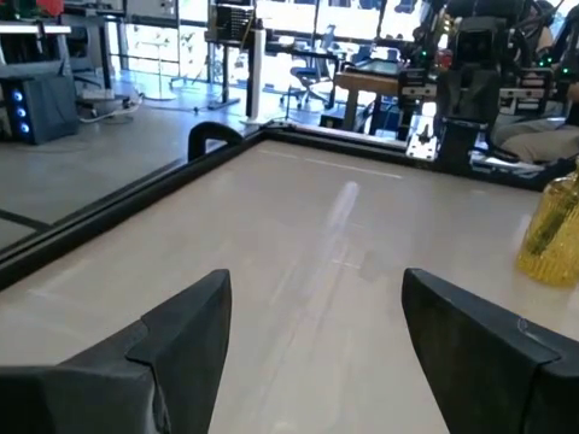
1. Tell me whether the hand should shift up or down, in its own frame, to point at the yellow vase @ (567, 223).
down
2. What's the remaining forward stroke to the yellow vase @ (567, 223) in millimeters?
265 mm
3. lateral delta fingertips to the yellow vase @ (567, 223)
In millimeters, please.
273 mm to the right
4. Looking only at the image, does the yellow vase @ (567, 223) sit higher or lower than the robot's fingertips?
higher
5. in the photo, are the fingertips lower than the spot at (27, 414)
no
